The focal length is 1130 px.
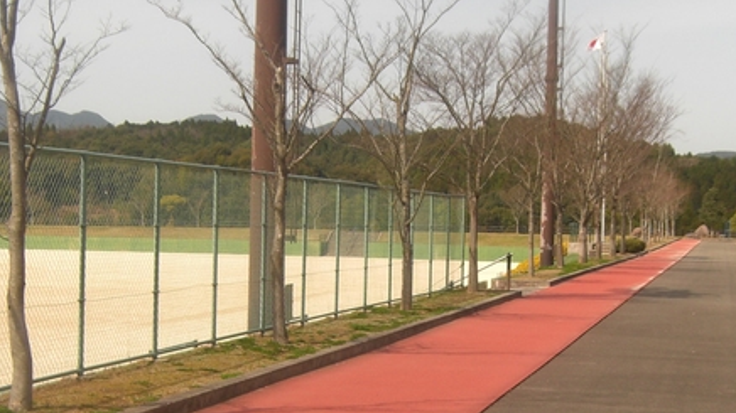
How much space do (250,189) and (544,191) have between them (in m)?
27.1

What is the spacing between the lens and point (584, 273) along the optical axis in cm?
4001

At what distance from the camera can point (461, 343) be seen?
1731 centimetres

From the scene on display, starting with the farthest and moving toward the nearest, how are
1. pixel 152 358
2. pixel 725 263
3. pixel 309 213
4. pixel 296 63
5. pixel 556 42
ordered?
1. pixel 725 263
2. pixel 556 42
3. pixel 309 213
4. pixel 296 63
5. pixel 152 358

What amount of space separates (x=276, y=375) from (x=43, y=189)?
3246mm

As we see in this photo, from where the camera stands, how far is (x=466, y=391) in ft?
40.5

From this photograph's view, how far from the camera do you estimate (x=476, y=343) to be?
1737 cm

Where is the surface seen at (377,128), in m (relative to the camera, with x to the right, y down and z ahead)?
(0.22, -1.68, 24.64)

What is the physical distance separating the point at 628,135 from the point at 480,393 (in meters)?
37.9

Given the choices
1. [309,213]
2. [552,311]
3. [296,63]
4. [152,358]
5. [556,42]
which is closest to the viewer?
[152,358]

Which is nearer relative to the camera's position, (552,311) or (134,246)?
(134,246)

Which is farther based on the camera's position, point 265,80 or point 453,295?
point 453,295

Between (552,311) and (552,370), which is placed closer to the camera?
(552,370)

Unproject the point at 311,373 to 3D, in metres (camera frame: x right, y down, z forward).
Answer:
(-0.67, 2.00, 13.51)

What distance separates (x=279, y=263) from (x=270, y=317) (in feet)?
6.15

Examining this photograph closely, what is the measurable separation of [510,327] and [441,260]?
27644mm

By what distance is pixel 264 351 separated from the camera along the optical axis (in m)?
14.1

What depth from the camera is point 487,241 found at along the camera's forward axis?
7825 centimetres

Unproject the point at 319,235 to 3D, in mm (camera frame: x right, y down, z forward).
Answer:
(-909, 555, 21677)

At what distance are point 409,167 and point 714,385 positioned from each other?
10.3 m

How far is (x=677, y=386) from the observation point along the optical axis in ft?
42.4

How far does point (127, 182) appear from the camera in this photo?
42.1ft

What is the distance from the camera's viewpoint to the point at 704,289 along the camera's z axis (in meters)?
33.1
